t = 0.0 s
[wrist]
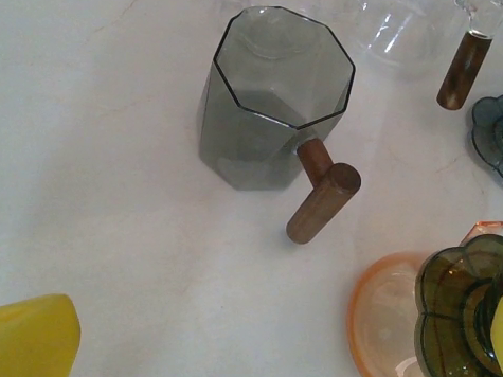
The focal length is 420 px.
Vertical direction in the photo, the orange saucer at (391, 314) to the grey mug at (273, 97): up.
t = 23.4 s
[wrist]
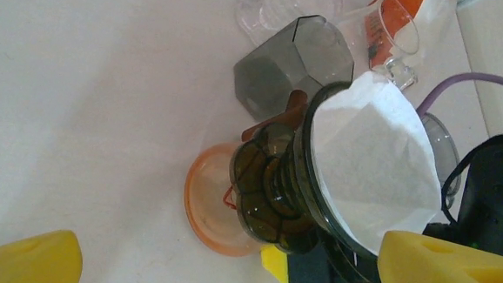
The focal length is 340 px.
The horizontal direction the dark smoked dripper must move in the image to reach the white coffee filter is right.
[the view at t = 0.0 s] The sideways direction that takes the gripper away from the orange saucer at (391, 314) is left.
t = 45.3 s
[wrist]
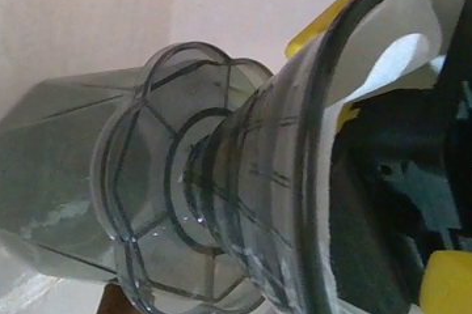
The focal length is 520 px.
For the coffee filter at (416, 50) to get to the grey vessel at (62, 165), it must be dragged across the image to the left.
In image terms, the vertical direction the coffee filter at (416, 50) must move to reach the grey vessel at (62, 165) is down.
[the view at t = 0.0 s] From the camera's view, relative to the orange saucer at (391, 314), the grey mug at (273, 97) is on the left.
